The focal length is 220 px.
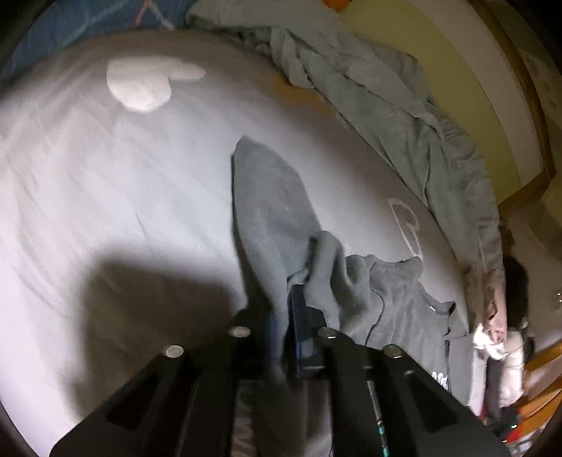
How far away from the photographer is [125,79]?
118 mm

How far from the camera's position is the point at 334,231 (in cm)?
18.0

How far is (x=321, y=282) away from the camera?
0.136 meters

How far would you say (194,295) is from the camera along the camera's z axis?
0.308ft

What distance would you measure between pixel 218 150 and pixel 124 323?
0.413 feet

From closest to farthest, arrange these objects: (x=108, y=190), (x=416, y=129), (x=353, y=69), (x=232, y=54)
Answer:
(x=108, y=190)
(x=232, y=54)
(x=353, y=69)
(x=416, y=129)

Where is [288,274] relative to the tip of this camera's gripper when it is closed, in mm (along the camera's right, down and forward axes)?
(6, -10, 3)

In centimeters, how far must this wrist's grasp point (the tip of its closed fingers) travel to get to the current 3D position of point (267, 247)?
2.8

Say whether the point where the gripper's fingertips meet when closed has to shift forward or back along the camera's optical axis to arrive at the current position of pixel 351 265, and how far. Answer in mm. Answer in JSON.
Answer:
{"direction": "forward", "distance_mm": 22}

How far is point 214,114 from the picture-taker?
0.161 m

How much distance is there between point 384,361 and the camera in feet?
0.199

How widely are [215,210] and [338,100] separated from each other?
40.1 cm

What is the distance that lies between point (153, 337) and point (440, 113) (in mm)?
1044

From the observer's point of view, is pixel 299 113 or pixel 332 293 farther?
pixel 299 113

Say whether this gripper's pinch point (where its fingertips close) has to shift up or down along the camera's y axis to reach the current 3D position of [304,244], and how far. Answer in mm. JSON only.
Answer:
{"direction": "up", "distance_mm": 28}

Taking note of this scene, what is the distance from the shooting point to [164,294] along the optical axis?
3.36 inches

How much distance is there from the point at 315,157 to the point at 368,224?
0.308ft

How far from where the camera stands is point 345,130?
1.154ft

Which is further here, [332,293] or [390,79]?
[390,79]

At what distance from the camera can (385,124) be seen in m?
0.402

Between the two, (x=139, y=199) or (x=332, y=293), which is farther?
(x=332, y=293)

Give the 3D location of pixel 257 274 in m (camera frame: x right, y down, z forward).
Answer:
(-0.013, 0.022, 0.118)

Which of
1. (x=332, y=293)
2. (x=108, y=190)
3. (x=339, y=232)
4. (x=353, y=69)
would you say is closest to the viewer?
(x=108, y=190)

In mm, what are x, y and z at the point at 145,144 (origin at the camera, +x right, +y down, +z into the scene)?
(-86, -57, 110)

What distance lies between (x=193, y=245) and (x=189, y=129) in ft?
0.303

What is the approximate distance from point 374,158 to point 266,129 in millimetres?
285

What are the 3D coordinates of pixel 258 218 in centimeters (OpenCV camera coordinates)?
(-1.4, -1.0, 13.5)
